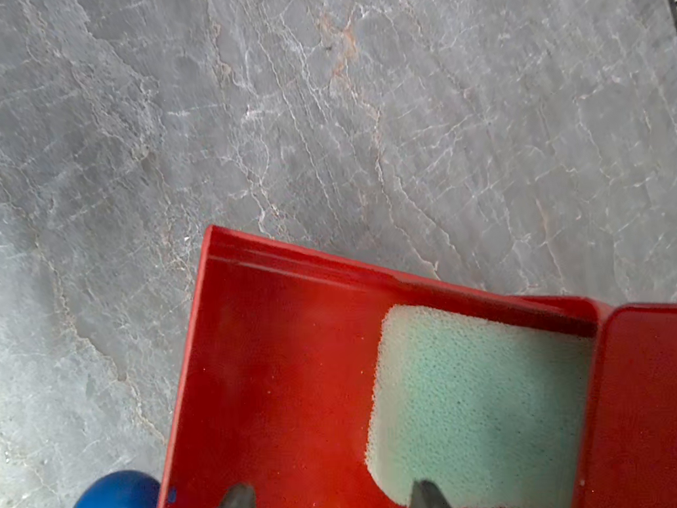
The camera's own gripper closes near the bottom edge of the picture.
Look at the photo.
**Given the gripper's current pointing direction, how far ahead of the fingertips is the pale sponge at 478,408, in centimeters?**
Roughly 6.9 cm.

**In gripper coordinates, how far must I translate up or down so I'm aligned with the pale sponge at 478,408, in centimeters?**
Go 4.3 cm down.

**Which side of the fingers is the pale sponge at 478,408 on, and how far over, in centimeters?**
It comes to 5.7 cm to the right.

